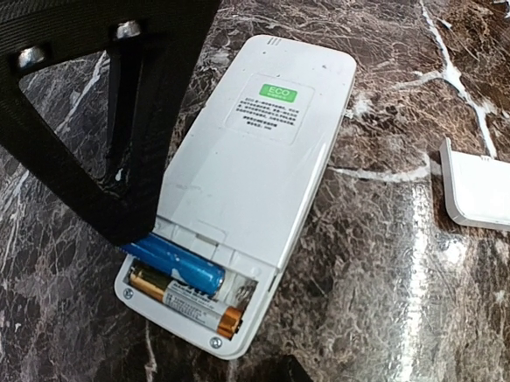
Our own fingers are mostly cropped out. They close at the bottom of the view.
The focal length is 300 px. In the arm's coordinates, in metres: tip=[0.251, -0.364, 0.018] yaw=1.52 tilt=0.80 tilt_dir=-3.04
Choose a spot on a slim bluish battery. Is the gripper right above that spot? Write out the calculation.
Slim bluish battery: pixel (155, 251)
Going straight down, the gripper lands at: (240, 367)
Offset right in the image ≈ -0.026 m
Offset up in the image ≈ 0.041 m
Image right, in the arm's axes = (cos(yaw), sin(yaw)) = (cos(1.52), sin(1.52)) = (0.051, 0.999)
Image up, in the arm's axes = (-sin(yaw), cos(yaw)) = (-0.999, 0.051)
Move = offset right × image right + offset up × image up = -0.026 × (0.051, 0.999) + 0.041 × (-0.999, 0.051) = (-0.042, -0.024) m
Goal = tip + move = (0.251, -0.364) + (-0.042, -0.024) = (0.209, -0.388) m
Distance to move = √((-0.042)² + (-0.024)²) = 0.048 m
Lined up (within 0.02 m)? 0.048 ≥ 0.02, so no
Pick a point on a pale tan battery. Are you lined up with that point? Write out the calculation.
Pale tan battery: pixel (215, 315)
Going straight down, the gripper lands at: (240, 367)
Offset right in the image ≈ -0.006 m
Offset up in the image ≈ 0.020 m
Image right, in the arm's axes = (cos(yaw), sin(yaw)) = (cos(1.52), sin(1.52)) = (0.051, 0.999)
Image up, in the arm's axes = (-sin(yaw), cos(yaw)) = (-0.999, 0.051)
Move = offset right × image right + offset up × image up = -0.006 × (0.051, 0.999) + 0.020 × (-0.999, 0.051) = (-0.020, -0.005) m
Goal = tip + move = (0.251, -0.364) + (-0.020, -0.005) = (0.231, -0.369) m
Distance to move = √((-0.020)² + (-0.005)²) = 0.021 m
Lined up (within 0.02 m)? 0.021 ≥ 0.02, so no
